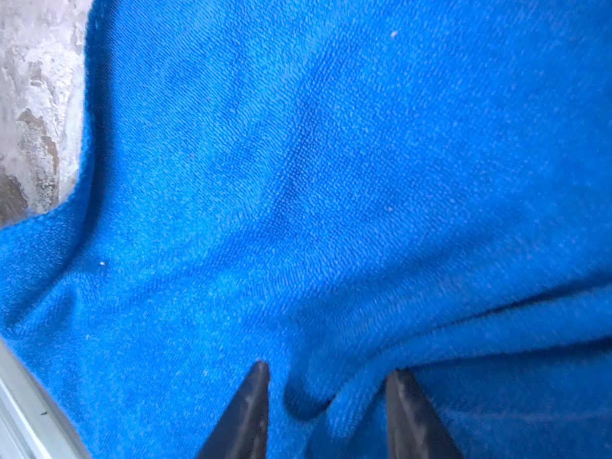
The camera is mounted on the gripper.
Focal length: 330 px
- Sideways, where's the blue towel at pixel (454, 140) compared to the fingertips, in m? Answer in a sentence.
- The lateral offset of the blue towel at pixel (454, 140) from the gripper fingertips is 0.033 meters right.
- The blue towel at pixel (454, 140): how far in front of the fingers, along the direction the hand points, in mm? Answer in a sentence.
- The gripper's remaining advance to be level with the blue towel at pixel (454, 140) is 19 millimeters.
